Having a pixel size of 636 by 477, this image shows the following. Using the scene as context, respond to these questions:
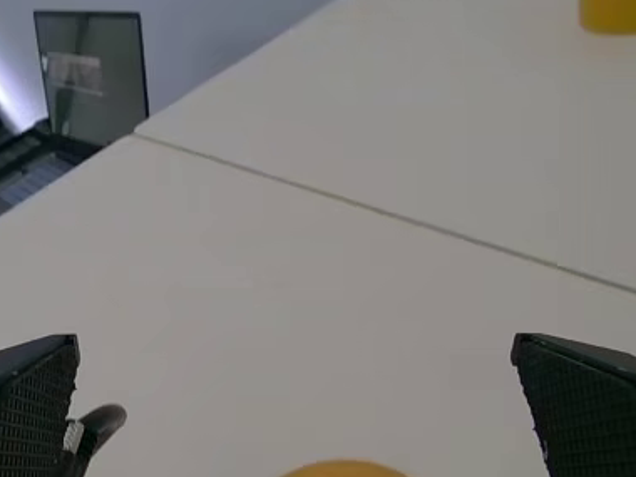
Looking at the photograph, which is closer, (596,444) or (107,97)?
(596,444)

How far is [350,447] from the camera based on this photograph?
0.929ft

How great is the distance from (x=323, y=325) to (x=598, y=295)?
0.430ft

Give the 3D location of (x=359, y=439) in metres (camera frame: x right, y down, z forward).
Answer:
(0.018, 0.088, 0.286)

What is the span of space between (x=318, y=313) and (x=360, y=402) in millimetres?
70

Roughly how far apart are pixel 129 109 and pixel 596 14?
0.58 meters

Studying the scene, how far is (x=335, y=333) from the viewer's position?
345 mm

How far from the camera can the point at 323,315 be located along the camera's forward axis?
1.177ft

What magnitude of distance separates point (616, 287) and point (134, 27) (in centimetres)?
70.5

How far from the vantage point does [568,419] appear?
9.2cm

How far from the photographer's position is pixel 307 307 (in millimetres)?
369

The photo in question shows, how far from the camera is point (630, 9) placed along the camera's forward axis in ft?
1.69

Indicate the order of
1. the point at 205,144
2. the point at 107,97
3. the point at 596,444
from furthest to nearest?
the point at 107,97 > the point at 205,144 > the point at 596,444

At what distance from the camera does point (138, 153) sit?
629 millimetres

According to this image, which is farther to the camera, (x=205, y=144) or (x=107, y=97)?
(x=107, y=97)

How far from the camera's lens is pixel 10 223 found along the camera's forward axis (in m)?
0.58

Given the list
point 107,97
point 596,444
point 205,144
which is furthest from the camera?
point 107,97

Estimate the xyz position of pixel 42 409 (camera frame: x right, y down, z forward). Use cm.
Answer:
(-3.6, 2.2, 8.0)

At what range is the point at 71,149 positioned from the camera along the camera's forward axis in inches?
38.62

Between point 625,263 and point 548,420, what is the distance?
265mm

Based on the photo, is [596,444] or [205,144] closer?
[596,444]

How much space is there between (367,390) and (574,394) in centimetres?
22.3

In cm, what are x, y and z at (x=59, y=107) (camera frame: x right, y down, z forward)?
(-39.5, -20.1, 98.0)
